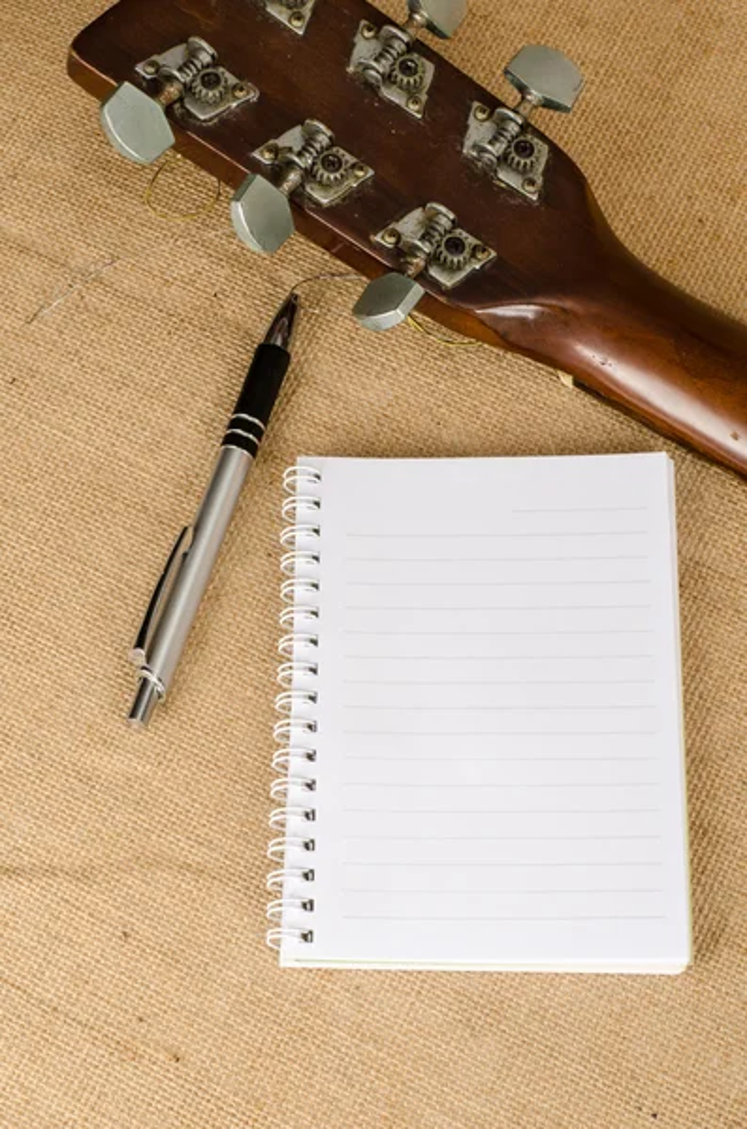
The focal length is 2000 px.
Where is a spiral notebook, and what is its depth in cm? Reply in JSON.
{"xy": [482, 717], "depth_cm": 58.8}
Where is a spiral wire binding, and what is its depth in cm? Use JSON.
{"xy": [294, 715], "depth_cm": 59.2}
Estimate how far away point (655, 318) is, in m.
0.588
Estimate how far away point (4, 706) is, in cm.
59.5
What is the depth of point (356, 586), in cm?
60.1
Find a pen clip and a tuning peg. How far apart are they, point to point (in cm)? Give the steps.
Pen clip: at (160, 597), depth ≈ 59.5 cm
Tuning peg: at (298, 170), depth ≈ 56.6 cm
Offset across the image ≈ 12.8 cm
Depth offset = 59.5 − 56.6 = 2.9 cm
Straight-line distance = √(offset across the image² + depth offset²) = √(12.8² + 2.9²) = 13.1 cm
